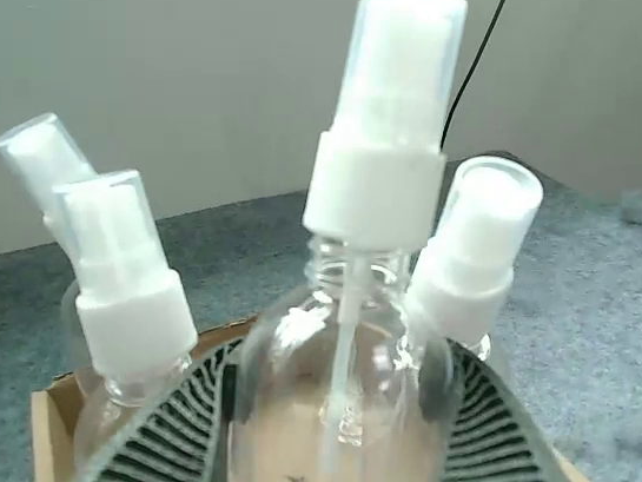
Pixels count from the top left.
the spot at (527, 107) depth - 55.3 cm
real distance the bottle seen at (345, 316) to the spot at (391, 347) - 1.1 cm
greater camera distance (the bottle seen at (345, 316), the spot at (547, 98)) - the spot at (547, 98)
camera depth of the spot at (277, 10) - 39.8 cm
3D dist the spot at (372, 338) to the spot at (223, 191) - 36.3 cm
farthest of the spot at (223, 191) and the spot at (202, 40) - the spot at (223, 191)
